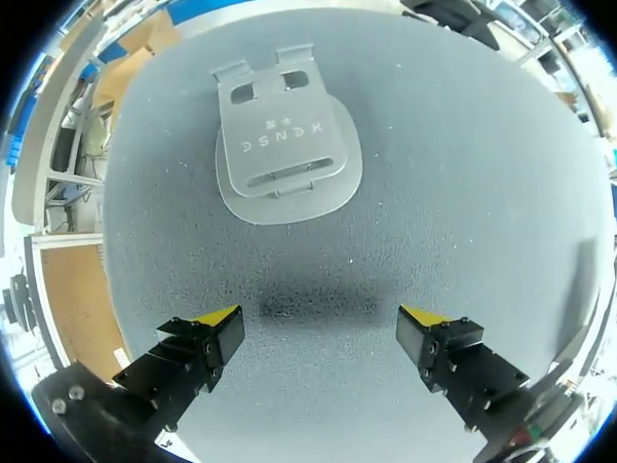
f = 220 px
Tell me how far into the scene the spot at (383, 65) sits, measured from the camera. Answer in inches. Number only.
4.7

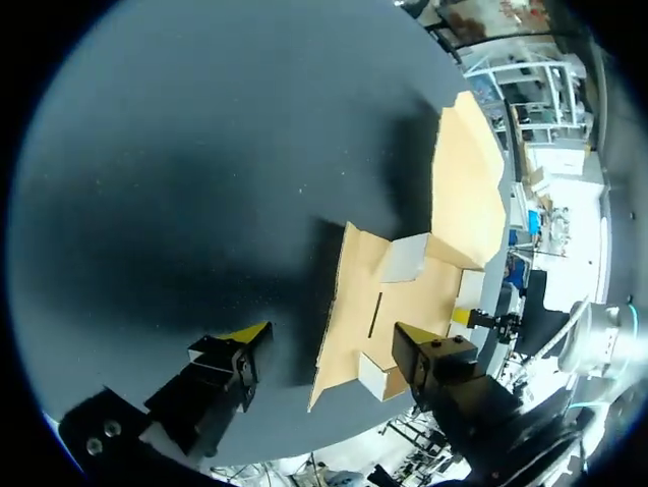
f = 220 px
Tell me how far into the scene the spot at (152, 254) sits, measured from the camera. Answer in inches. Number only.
3.6

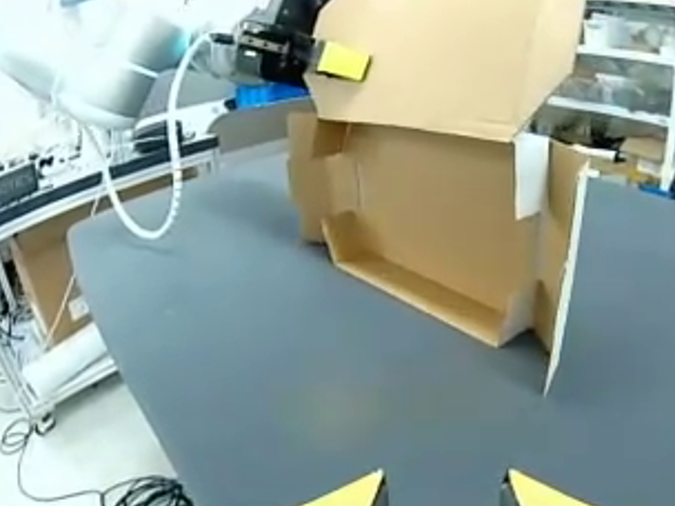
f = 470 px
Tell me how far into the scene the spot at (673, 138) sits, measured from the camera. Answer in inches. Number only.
80.6

